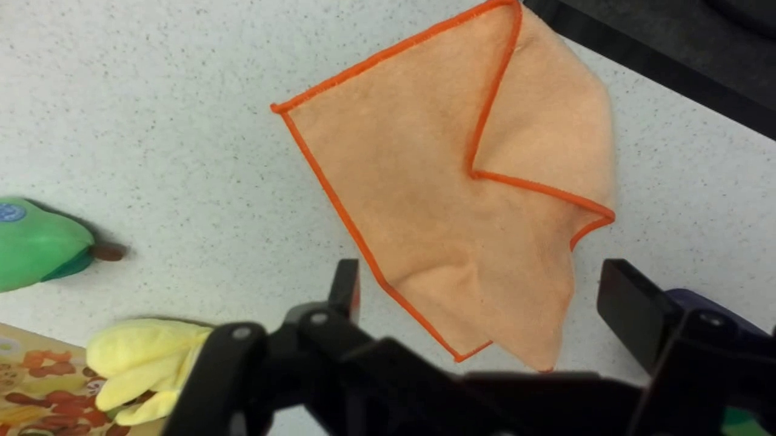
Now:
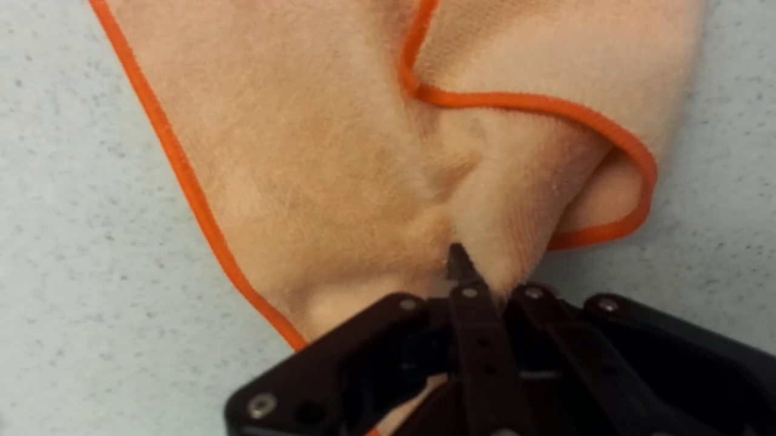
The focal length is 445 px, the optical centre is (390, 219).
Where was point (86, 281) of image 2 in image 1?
[216, 180]
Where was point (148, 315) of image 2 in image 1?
[248, 205]
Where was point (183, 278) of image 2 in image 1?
[275, 187]
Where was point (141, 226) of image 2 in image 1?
[257, 154]
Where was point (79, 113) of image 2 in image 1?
[235, 85]
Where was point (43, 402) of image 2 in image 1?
[171, 248]
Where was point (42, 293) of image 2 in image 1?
[187, 183]
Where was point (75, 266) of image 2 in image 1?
[211, 171]
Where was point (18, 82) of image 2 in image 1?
[203, 62]
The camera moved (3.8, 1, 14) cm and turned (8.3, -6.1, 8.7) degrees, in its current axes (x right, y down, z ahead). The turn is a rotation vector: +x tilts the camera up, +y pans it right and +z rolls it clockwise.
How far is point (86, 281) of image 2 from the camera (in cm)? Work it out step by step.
Same point in image 1: (216, 180)
Lens distortion: small
Corrected for the turn = (216, 180) rotated by (-8.3, 6.1, -8.7) degrees = (269, 267)
Disparity in x = 269 - 86 = 183 px
Pixels from centre = 269 - 390 = -121 px
Depth = (focal length * move right - pixels from centre * move ahead) / disparity = (445 * 3.8 - (-121) * 14) / 183 = (1691 - (-1694)) / 183 = 3385 / 183 = 18.5 cm
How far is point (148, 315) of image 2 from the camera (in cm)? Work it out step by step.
Same point in image 1: (248, 205)
Lens distortion: small
Corrected for the turn = (248, 205) rotated by (-8.3, 6.1, -8.7) degrees = (302, 287)
Disparity in x = 302 - 148 = 154 px
Pixels from centre = 302 - 390 = -88 px
Depth = (focal length * move right - pixels from centre * move ahead) / disparity = (445 * 3.8 - (-88) * 14) / 154 = (1691 - (-1232)) / 154 = 2923 / 154 = 19.0 cm
